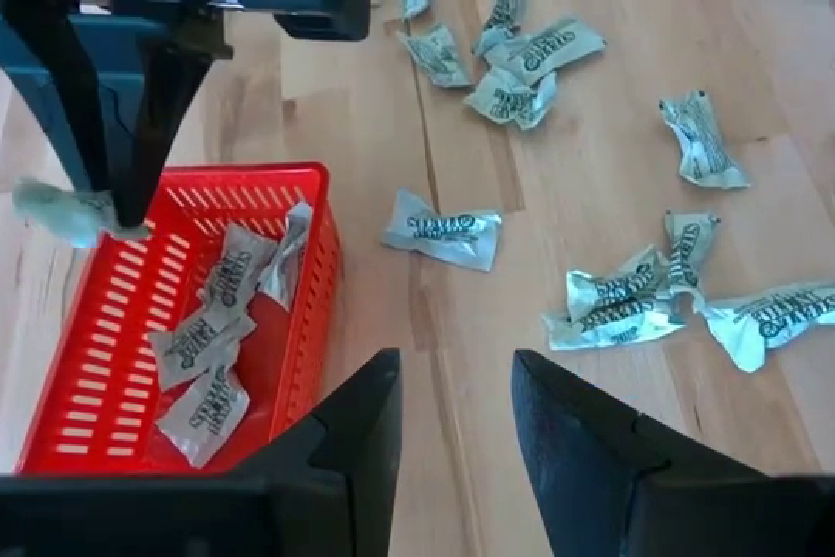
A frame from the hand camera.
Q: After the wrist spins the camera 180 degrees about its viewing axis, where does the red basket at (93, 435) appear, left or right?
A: Right.
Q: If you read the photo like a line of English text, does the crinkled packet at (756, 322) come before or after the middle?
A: After.
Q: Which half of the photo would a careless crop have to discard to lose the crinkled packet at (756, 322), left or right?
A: Right.
